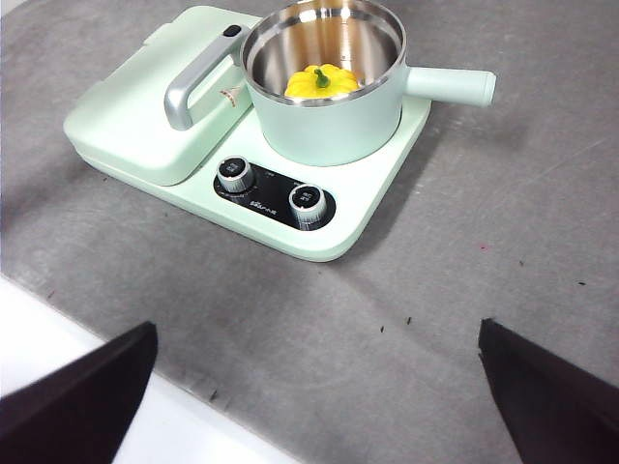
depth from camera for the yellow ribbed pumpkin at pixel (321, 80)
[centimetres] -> 43.4 cm
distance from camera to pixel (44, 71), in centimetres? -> 70.0 cm
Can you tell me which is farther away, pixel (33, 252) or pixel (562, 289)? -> pixel (33, 252)
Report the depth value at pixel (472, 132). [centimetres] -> 51.6 cm
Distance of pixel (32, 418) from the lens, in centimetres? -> 7.7 cm
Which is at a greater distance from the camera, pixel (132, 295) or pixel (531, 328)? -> pixel (132, 295)
